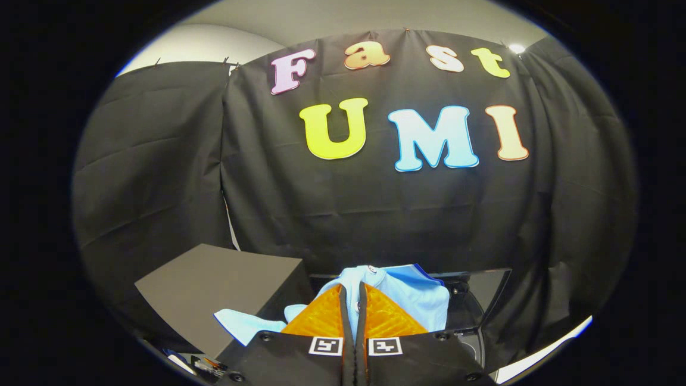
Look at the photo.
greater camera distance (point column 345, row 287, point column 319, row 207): point column 319, row 207
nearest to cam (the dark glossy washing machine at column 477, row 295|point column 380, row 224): dark glossy washing machine at column 477, row 295
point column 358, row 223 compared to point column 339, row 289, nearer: point column 339, row 289
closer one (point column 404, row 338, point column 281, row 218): point column 404, row 338
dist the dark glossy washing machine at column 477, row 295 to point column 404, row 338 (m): 0.299
